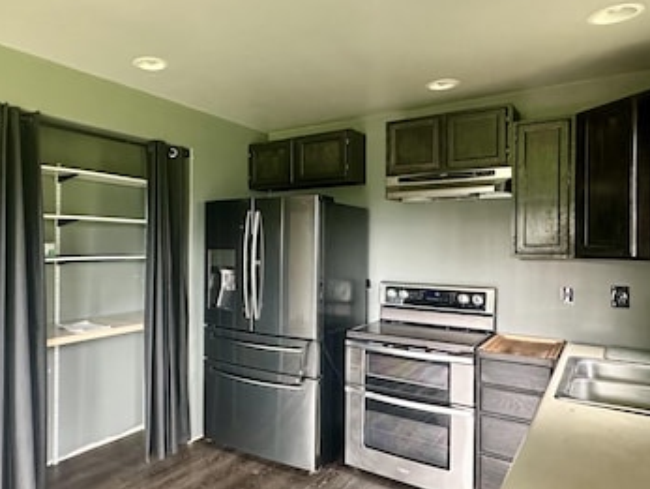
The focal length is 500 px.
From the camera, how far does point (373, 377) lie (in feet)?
10.9

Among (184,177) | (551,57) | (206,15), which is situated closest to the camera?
(206,15)

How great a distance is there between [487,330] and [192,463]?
2189 millimetres

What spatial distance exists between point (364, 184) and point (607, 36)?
69.7 inches

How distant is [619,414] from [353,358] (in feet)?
5.46

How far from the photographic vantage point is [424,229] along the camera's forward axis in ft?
12.7

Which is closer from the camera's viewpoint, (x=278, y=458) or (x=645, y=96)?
(x=645, y=96)

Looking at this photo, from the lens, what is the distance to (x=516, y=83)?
134 inches

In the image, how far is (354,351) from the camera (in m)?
3.40

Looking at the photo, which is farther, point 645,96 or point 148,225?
point 148,225

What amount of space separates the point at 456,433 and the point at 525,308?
100 centimetres

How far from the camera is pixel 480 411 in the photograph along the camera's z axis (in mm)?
3060

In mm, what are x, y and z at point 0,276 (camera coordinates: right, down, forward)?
(-1590, 155, 2198)

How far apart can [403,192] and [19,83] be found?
8.02 ft

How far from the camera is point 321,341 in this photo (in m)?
3.33

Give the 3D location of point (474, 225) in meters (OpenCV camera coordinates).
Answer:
(0.98, -0.13, 3.71)

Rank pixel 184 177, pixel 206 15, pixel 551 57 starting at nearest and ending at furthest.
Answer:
pixel 206 15 → pixel 551 57 → pixel 184 177

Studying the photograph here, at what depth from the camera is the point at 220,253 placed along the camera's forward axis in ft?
11.7

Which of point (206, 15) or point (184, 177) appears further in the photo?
point (184, 177)

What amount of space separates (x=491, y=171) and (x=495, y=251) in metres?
0.62

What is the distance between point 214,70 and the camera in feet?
9.34

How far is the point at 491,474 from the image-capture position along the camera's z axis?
9.97 ft

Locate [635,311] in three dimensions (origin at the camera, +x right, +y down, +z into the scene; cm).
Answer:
(176, 40, 333)
